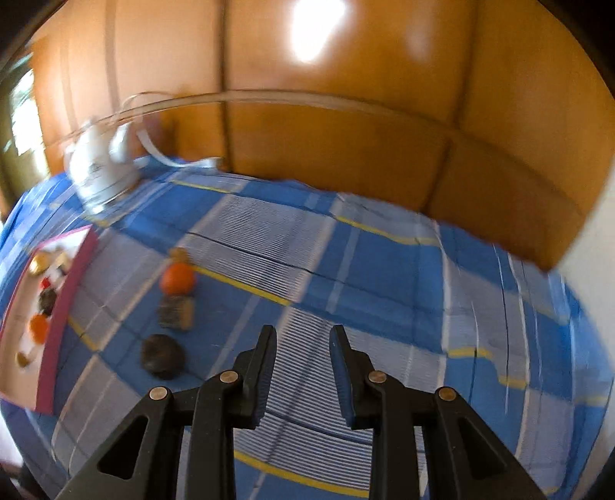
Question: In this image, which is closer: point (178, 305) or point (358, 152)?
Answer: point (178, 305)

Question: How far does the camera sit from point (449, 174) (cm)?
Answer: 30.5

Question: Tell me the distance between the camera and point (194, 284). Measure in cm.
Answer: 25.1

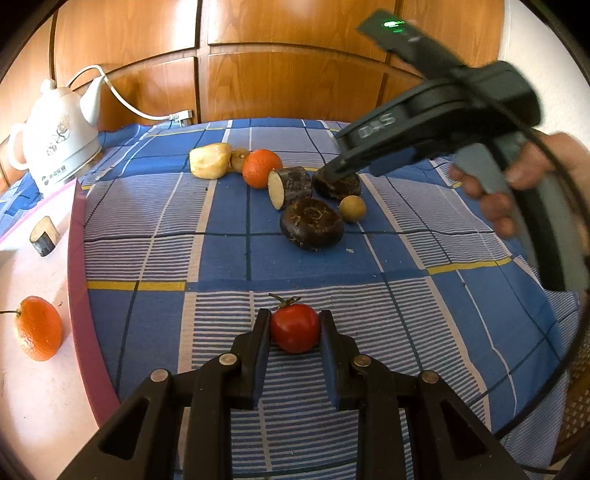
Question: In this image, which is closer: point (380, 71) or point (157, 219)?
Answer: point (157, 219)

Question: How far does the camera sit from point (154, 247) (cm)?
Answer: 14.7

Question: Tell me the distance between the camera and point (321, 282). Measure in cm.
Answer: 14.6

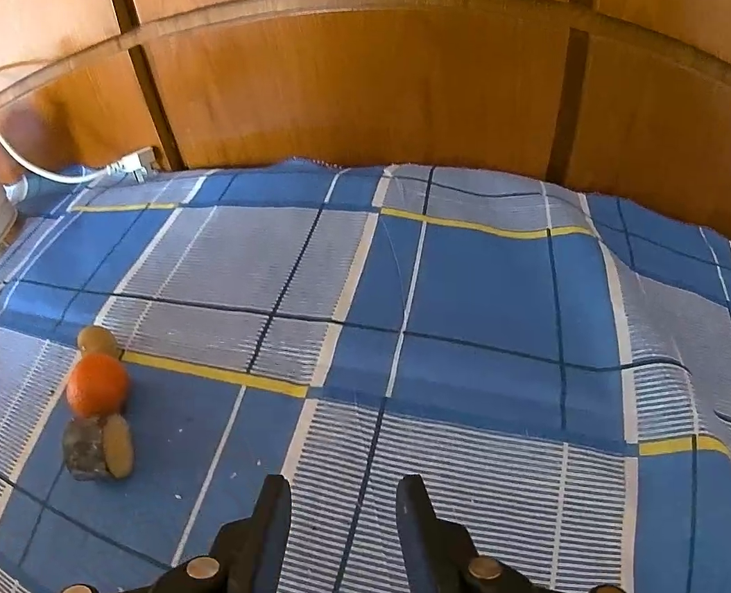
Question: In this image, which is closer: point (476, 126) or point (356, 277)?
Answer: point (356, 277)

Question: How far does the camera sit from point (480, 62) (cm)?
Answer: 30.0

Question: Tell me the distance between the camera and point (381, 182). Measure in cm.
Answer: 33.9

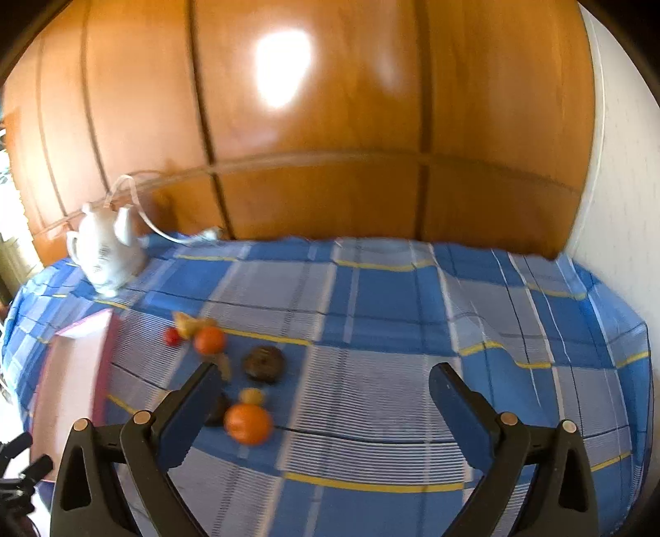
Question: In this image, which is closer: point (395, 84) or point (423, 387)?
Answer: point (423, 387)

Question: How far does the camera sit from point (144, 398) (cm)?
Answer: 23.4

Question: Tell me the distance between the camera and point (115, 322). Measure in cm.
Answer: 31.5

